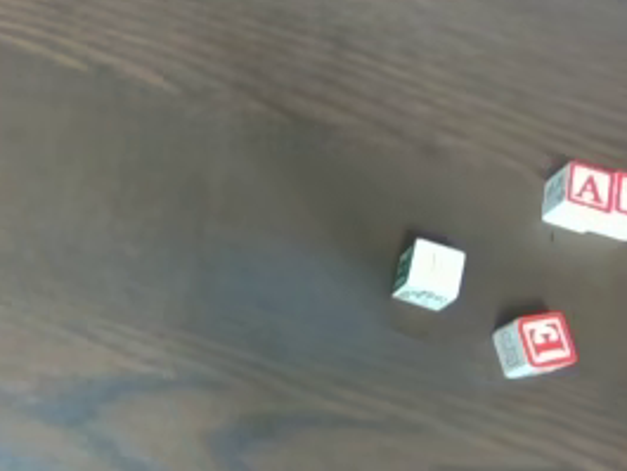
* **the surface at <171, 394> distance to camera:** 43.2 centimeters.
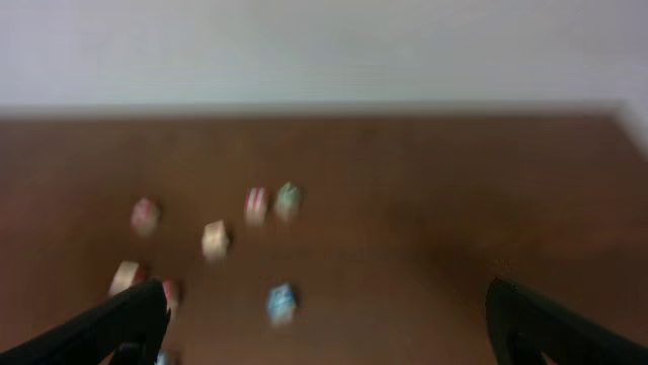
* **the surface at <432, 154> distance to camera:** 64.4 centimeters.
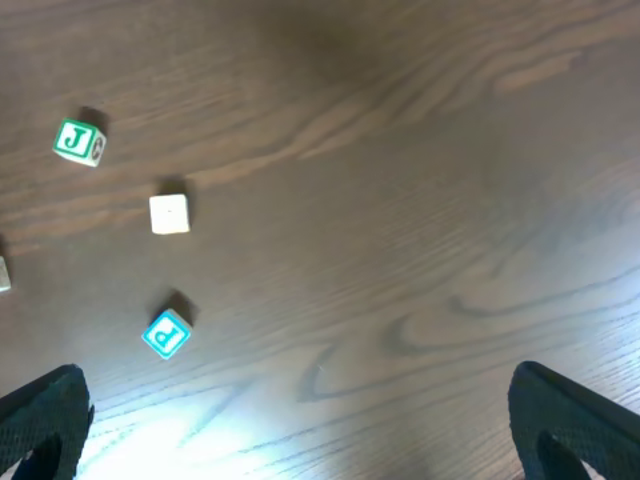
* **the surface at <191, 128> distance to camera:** 40.5 centimeters.
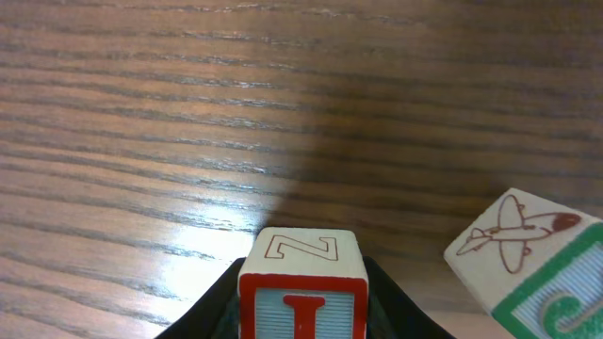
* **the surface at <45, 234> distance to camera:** 11.1 centimeters.
